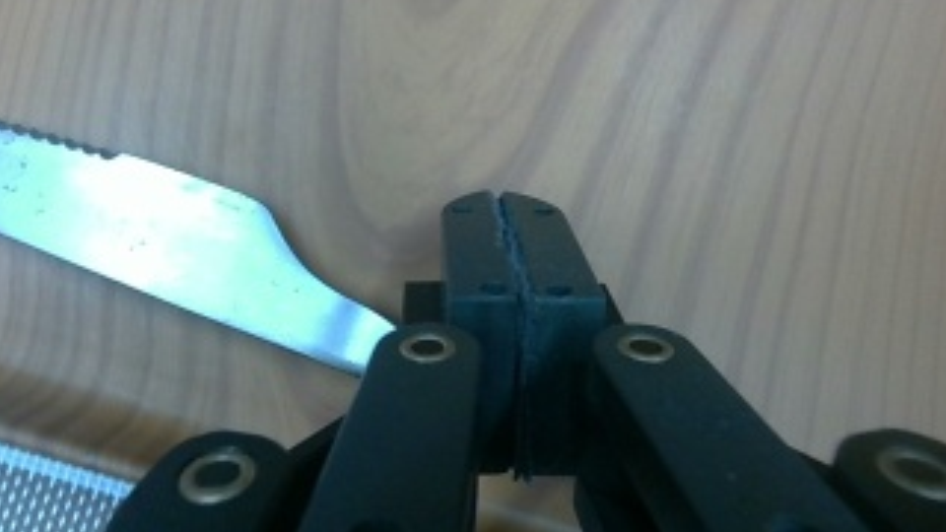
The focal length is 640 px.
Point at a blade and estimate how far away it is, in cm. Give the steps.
Location: (146, 223)
Edge pixels: (86, 266), (129, 156)
Apparent size = √((129 − 86)² + (266 − 156)²) = 118 px
Actual size ≈ 2.0 cm
Distance = focal length × actual size ÷ apparent size = 640 × 2.0 ÷ 118 = 10.8 cm
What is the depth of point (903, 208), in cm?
11.7
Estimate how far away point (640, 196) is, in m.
0.116
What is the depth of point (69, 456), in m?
0.098
